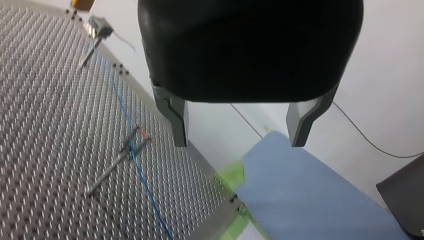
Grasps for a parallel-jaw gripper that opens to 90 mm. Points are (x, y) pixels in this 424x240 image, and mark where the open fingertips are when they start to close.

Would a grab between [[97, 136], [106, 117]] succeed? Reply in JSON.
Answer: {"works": false, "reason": "misses"}

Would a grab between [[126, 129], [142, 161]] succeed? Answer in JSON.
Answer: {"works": true}

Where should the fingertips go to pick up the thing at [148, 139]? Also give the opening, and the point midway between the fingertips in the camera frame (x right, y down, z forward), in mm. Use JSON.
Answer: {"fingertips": [[117, 134], [149, 153]], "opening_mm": 58, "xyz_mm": [-130, 23, 483]}

